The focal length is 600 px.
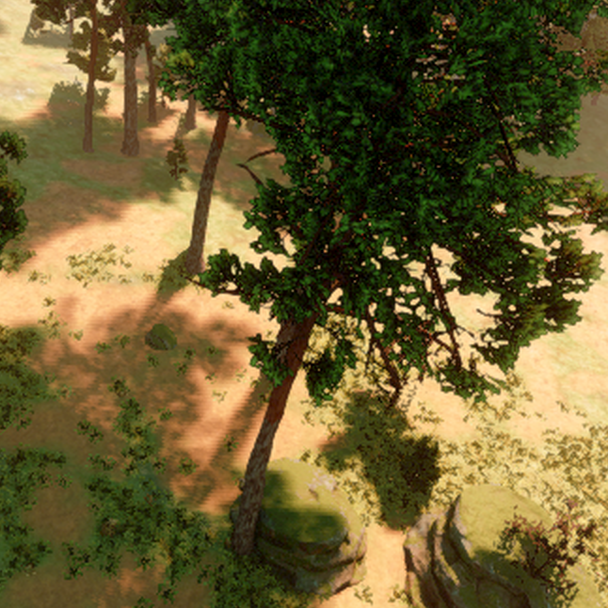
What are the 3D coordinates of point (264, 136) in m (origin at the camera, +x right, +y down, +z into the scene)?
(-3.93, -15.62, 54.51)

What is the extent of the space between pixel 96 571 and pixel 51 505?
3.26 m

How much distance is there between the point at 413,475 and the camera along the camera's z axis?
97.4 ft

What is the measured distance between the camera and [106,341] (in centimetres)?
3219

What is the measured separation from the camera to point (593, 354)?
4075 cm

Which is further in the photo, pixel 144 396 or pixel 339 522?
pixel 144 396

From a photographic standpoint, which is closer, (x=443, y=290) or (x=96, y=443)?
(x=443, y=290)

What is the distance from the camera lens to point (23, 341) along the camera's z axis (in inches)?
1196

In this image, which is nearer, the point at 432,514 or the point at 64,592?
the point at 64,592

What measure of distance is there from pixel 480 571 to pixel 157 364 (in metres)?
17.3

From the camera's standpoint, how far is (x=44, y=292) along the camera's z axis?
109ft

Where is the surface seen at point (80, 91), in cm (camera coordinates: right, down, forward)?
(-2143, -2032, 5302)

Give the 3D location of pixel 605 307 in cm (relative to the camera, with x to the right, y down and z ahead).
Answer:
(1977, -10, 4503)

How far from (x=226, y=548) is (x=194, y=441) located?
5283mm

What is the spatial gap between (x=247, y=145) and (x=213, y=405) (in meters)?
29.3

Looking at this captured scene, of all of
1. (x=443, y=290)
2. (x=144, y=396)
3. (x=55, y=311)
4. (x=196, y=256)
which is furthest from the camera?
(x=196, y=256)

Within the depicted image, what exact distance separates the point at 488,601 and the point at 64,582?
16.2 m

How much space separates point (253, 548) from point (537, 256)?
60.0 ft

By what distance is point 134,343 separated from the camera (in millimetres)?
32704

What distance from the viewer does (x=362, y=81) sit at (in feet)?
35.0

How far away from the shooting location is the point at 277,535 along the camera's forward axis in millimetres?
25286

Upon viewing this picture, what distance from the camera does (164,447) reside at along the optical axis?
28.9 meters

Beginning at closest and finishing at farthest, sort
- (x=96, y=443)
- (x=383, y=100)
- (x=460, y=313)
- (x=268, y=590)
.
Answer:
1. (x=383, y=100)
2. (x=268, y=590)
3. (x=96, y=443)
4. (x=460, y=313)
